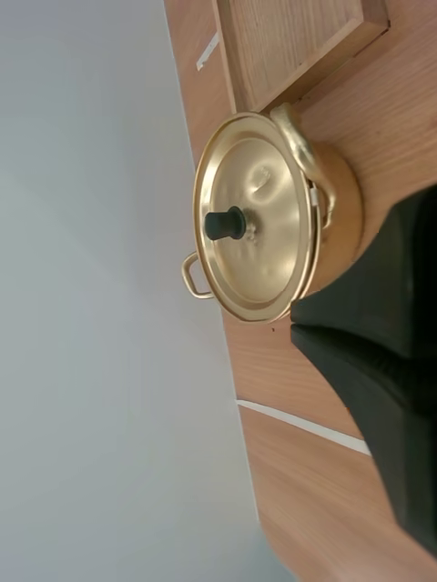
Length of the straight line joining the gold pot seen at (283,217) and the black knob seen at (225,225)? That's roughly 4.8 cm.
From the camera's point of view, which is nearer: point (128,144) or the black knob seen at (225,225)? The black knob seen at (225,225), it seems.
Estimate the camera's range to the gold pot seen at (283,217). About 25.0 cm from the camera.
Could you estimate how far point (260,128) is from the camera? Roughly 25.3 cm.
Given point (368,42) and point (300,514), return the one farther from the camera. Point (300,514) is the farther one.
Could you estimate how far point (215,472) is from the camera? Approximately 48.5 cm.
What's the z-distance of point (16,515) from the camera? Estimated at 36.8 cm.
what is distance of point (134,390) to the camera Somewhere near 44.2 cm.
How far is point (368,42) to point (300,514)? 47.3 cm
